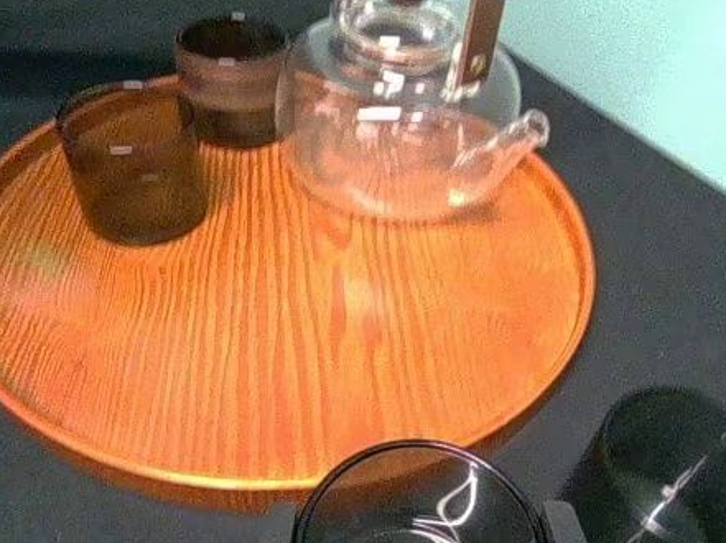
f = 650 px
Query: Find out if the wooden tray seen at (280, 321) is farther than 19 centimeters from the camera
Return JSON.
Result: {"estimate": true}
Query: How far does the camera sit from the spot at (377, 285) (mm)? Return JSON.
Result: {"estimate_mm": 337}
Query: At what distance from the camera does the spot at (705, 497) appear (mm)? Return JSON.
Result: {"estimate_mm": 239}
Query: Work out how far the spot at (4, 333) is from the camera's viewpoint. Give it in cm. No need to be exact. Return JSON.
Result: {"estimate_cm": 30}
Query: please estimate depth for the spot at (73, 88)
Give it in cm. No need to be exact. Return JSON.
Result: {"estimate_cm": 48}
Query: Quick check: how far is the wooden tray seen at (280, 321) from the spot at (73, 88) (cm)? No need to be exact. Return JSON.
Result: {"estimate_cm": 28}
